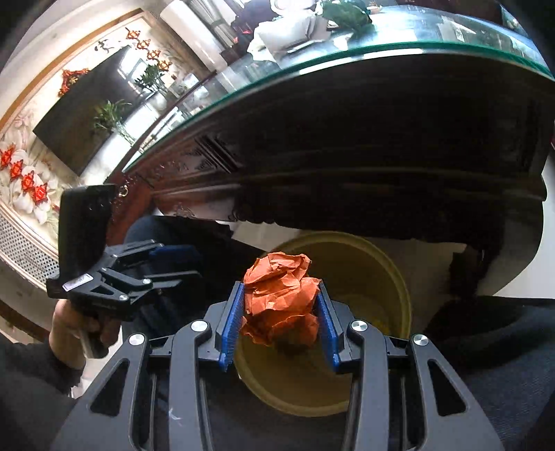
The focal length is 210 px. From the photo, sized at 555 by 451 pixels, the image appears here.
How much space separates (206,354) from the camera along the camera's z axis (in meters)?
0.066

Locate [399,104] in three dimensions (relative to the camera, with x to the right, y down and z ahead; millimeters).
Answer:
(104, -109, 135)

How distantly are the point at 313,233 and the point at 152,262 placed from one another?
24.8 cm

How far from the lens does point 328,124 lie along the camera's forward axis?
0.193 m

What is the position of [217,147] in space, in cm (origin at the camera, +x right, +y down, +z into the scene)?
(-9.3, -13.4, 31.0)

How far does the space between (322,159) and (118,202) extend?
1.591 m

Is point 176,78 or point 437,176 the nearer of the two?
point 437,176

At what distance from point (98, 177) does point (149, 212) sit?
73.3cm

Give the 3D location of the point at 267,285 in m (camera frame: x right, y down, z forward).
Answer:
(-0.005, 0.029, 0.113)

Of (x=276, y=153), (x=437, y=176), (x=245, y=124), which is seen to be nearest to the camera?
(x=437, y=176)

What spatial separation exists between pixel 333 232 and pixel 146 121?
2.396m

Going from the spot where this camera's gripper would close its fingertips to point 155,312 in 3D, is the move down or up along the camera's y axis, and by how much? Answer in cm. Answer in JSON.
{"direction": "down", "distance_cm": 7.4}

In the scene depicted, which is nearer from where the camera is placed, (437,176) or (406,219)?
(437,176)

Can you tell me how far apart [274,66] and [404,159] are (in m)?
0.183

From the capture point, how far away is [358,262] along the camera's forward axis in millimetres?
340

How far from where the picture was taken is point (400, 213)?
0.244m

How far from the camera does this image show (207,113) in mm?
222

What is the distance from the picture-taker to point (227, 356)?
2.84 inches

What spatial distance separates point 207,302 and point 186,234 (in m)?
0.127

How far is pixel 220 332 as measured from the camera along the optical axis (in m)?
0.076

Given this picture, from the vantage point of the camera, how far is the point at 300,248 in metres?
0.365

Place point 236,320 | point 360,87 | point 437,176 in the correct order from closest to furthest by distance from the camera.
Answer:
point 236,320 → point 360,87 → point 437,176

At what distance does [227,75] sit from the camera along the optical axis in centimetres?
43.5

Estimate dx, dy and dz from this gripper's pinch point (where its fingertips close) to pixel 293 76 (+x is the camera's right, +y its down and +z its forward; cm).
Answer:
(1.3, -16.8, 1.5)

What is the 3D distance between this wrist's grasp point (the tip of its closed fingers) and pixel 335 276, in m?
0.324

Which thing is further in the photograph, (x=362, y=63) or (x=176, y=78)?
(x=176, y=78)

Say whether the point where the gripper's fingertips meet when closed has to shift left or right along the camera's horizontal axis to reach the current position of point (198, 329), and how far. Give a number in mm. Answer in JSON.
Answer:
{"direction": "left", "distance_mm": 32}
